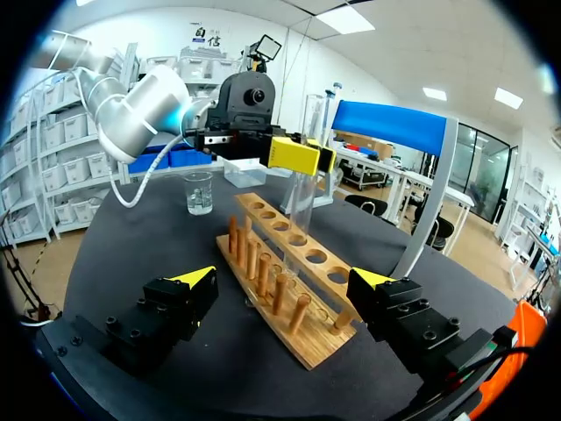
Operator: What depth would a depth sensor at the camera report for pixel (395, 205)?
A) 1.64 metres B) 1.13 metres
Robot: A
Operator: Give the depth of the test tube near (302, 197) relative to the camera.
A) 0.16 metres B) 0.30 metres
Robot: A
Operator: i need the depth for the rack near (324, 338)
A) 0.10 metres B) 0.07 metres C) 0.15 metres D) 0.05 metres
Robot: C
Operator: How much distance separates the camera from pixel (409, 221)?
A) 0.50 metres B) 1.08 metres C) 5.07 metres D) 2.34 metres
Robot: D
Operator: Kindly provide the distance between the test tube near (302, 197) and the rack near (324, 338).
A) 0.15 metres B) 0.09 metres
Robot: A
